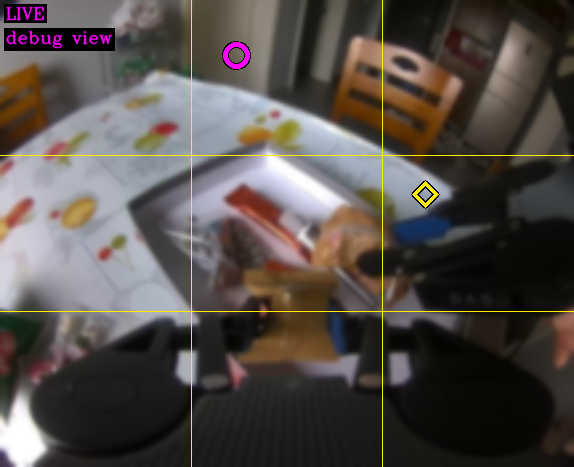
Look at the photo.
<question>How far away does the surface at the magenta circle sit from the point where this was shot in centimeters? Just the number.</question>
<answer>191.5</answer>
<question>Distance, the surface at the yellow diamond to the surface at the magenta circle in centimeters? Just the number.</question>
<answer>232.4</answer>
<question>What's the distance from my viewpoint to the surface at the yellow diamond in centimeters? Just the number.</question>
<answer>33.3</answer>
